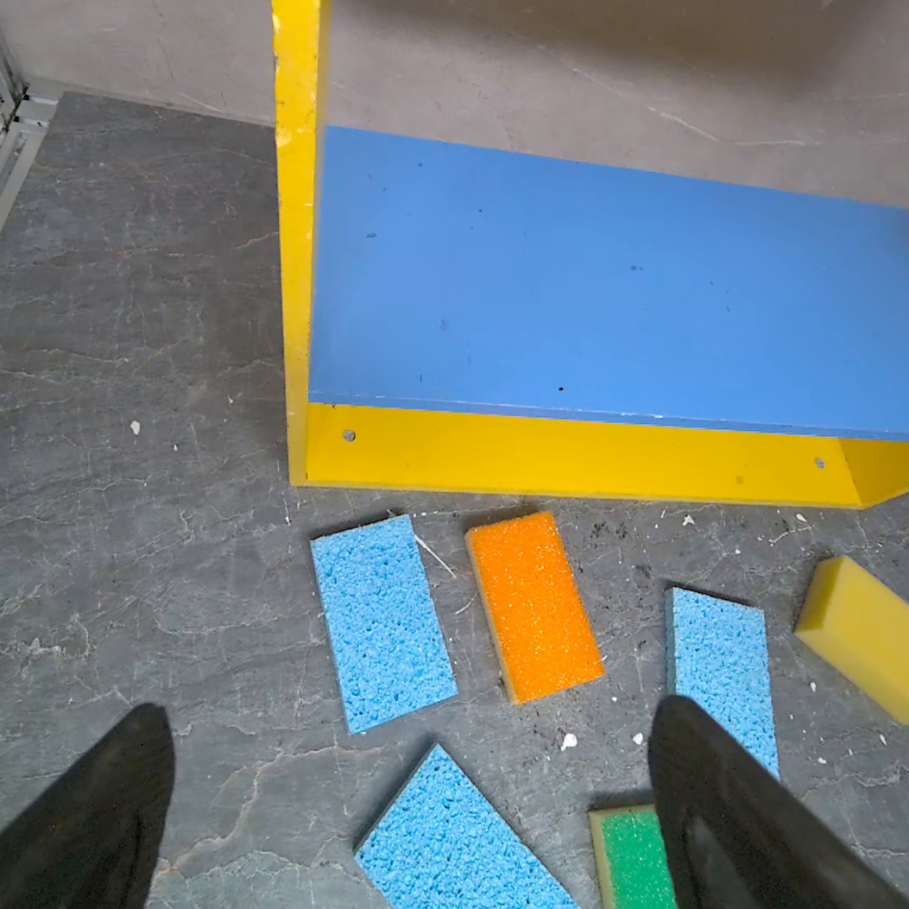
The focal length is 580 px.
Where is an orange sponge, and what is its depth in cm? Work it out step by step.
Position in the image: (528, 589)
Opposite edges: (489, 618), (578, 594)
Apparent size = √((578 − 489)² + (618 − 594)²) = 92 px
Real size ≈ 6.9 cm
Distance = focal length × real size / apparent size = 580 × 6.9 / 92 = 43.5 cm
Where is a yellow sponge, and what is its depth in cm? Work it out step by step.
Position in the image: (861, 628)
Opposite edges: (850, 679), (908, 605)
Apparent size = √((908 − 850)² + (679 − 605)²) = 94 px
Real size ≈ 7.4 cm
Distance = focal length × real size / apparent size = 580 × 7.4 / 94 = 45.7 cm
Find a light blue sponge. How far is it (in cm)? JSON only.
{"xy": [718, 632], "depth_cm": 43.7}
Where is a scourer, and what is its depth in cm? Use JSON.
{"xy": [637, 891], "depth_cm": 35.2}
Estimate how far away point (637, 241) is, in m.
0.412
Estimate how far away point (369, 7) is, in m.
0.522
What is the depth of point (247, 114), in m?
0.614
